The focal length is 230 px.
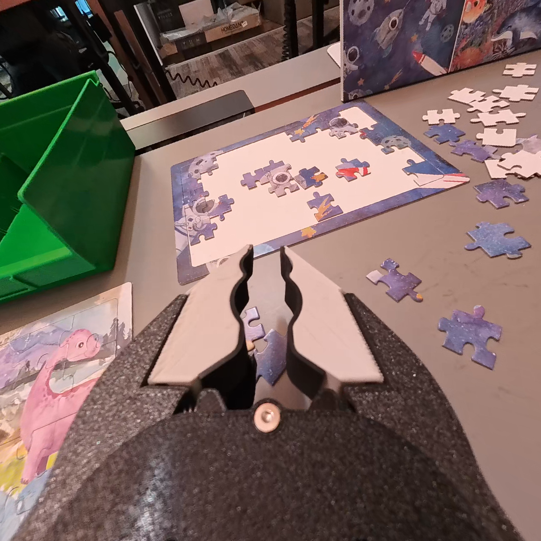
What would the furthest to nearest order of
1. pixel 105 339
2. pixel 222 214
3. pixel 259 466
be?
pixel 222 214
pixel 105 339
pixel 259 466

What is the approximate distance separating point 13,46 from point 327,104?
1.670 metres

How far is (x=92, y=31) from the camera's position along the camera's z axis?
1.339 m

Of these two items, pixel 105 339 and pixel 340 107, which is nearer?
pixel 105 339

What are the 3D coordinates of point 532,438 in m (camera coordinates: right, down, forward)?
(0.140, 0.090, 0.122)

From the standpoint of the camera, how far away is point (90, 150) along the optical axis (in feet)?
0.841

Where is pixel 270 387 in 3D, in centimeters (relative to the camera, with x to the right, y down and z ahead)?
(0.0, 8.2, 15.9)

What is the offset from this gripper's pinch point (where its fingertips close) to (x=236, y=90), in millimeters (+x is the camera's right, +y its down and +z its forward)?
(-67, -339, 293)

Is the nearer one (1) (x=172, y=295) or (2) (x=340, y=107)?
(1) (x=172, y=295)

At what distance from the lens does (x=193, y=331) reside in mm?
78

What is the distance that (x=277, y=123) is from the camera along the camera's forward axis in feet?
1.142

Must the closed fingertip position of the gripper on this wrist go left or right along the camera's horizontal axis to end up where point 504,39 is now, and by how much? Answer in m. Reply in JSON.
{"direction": "right", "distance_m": 0.314}

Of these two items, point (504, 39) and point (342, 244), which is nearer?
point (342, 244)

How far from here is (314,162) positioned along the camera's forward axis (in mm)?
281

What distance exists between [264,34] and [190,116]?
11.952 ft

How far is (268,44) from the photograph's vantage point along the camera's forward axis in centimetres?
267.8

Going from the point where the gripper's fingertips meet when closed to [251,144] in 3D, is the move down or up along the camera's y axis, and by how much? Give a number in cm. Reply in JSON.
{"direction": "up", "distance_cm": 16.8}

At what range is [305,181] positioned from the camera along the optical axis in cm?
26.4

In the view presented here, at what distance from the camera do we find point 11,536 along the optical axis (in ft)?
0.463

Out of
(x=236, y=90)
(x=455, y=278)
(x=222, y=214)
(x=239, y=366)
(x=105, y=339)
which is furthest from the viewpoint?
(x=236, y=90)

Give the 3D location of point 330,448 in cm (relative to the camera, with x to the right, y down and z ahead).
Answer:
(1.2, 3.7, 4.7)

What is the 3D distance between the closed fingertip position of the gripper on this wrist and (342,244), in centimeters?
8.9

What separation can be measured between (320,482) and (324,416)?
12 mm

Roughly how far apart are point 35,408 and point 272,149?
363 millimetres

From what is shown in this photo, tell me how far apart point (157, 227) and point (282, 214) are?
0.498 feet

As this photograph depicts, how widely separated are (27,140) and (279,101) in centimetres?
40.4

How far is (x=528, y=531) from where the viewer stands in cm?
10.6
